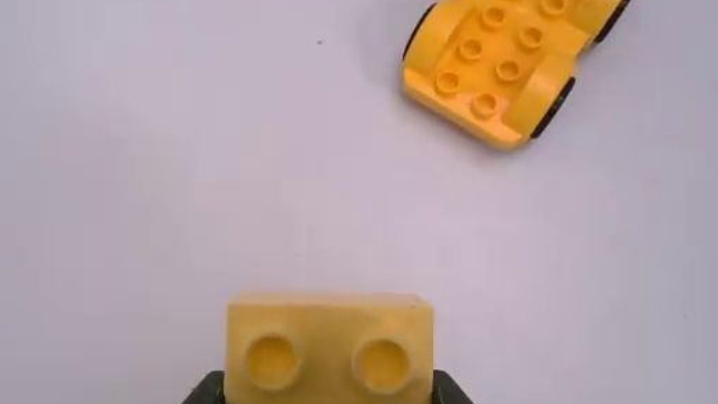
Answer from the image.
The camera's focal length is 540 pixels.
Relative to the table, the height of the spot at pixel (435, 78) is 1.9 cm.
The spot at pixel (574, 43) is 2.3 cm above the table.
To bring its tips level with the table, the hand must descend 11.5 cm.
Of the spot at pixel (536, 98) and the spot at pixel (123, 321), the spot at pixel (123, 321) is lower.
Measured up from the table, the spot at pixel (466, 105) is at 1.8 cm.
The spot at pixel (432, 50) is 2.5 cm above the table.
